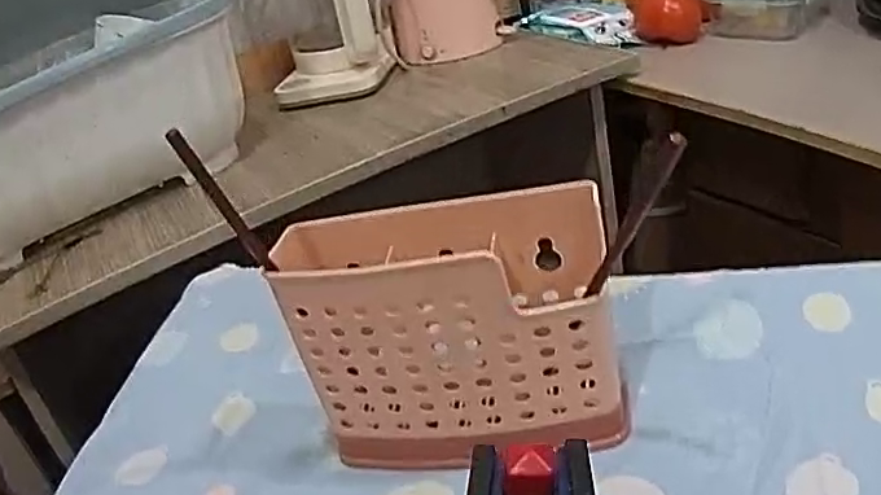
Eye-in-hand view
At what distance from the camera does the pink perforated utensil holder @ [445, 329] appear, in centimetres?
Estimated at 43.0 cm.

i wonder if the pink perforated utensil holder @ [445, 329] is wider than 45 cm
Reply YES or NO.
NO

